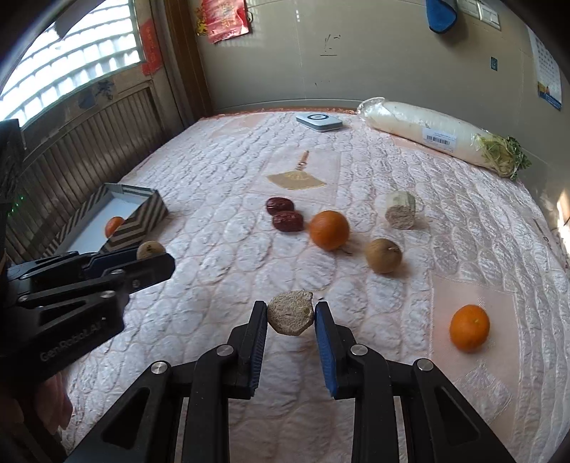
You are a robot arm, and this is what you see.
Input: Tell me how far into the scene point [336, 233] sits, measured from the camera. Report lengths in inches. No need to be exact.
Output: 6 inches
Input: I need to know which of the pale chunk at [290, 316] and point [146, 333] is farther from the camera.
Output: point [146, 333]
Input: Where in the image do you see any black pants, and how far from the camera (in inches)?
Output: not in view
